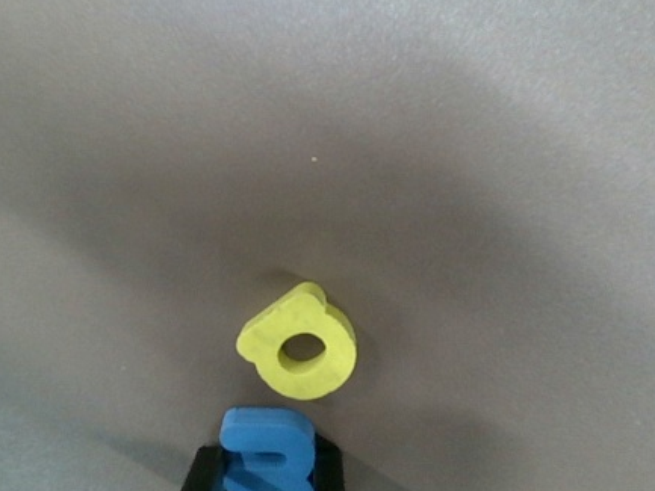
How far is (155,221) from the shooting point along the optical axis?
13.6 centimetres

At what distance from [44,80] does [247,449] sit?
0.100 meters

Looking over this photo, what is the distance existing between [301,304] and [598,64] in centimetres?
8.0

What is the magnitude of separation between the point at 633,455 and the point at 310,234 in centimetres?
10.0

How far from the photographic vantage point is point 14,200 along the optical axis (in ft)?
0.447

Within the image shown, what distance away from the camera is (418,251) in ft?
0.447

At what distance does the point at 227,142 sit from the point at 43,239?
0.171 ft

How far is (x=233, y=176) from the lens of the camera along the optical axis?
13.3cm

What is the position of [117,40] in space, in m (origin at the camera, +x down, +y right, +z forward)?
(-0.044, -0.045, 0.124)

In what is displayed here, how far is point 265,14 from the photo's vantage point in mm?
122

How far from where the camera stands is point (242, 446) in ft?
0.481

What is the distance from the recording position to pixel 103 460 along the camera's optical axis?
0.158 m

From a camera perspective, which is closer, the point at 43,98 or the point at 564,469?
the point at 43,98

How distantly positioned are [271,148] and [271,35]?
24 millimetres

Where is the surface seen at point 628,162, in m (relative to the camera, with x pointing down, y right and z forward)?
(-0.018, 0.064, 0.128)

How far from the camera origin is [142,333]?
0.478 feet

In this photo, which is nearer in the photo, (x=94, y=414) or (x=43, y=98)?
(x=43, y=98)

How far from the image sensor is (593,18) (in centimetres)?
12.0

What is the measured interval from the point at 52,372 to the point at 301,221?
0.259 ft

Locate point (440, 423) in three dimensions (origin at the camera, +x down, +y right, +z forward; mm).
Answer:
(46, 29, 150)

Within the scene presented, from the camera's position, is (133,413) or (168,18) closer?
(168,18)
